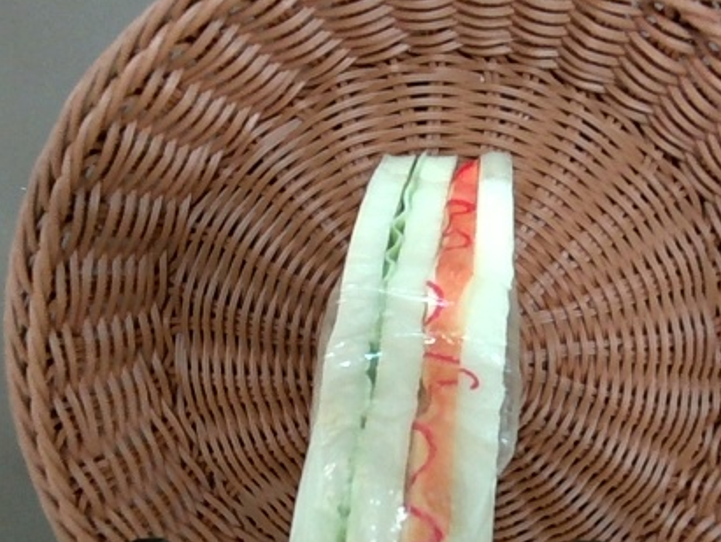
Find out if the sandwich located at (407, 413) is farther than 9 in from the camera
no

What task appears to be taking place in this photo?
The robot appears to be picking up or placing a wrapped item that resembles a sandwich.

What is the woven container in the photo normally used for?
It is normally used for holding, carrying or displaying items.

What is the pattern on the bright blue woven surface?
The woven surface is brown, not blue.

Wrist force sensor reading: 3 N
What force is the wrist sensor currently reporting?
The wrist sensor is reporting a force of 3 N.

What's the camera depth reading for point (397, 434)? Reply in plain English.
Around 6.6 in.

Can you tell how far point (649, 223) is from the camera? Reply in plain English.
It's about 9.5 in away.

